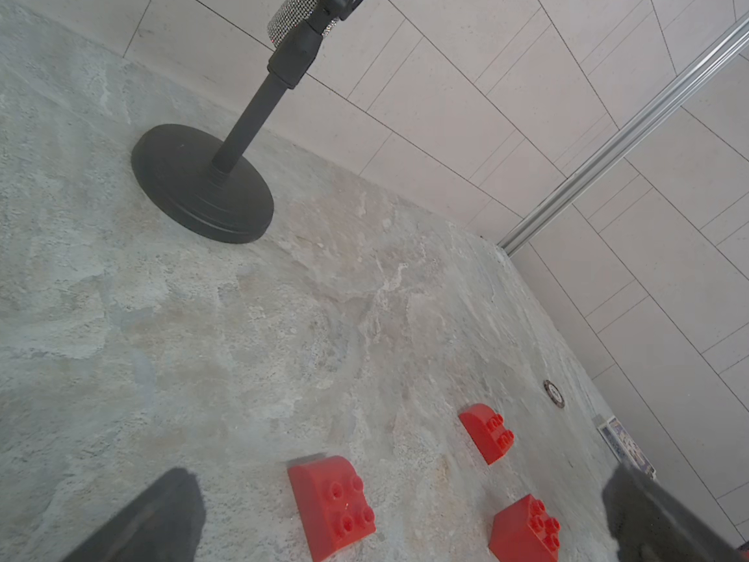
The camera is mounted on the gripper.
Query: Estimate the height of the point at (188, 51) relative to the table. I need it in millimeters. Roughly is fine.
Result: 24 mm
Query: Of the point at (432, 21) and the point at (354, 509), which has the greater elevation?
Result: The point at (432, 21)
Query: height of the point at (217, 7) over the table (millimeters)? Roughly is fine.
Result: 73 mm
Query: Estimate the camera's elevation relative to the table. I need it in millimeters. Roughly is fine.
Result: 208 mm
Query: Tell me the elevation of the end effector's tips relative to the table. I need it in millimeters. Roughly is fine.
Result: 141 mm
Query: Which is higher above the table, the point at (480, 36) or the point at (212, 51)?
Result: The point at (480, 36)
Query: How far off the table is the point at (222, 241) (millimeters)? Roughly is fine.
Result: 0 mm
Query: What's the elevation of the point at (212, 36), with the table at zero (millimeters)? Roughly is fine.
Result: 48 mm
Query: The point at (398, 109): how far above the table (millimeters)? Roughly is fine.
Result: 93 mm
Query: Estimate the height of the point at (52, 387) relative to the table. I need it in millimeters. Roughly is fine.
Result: 0 mm
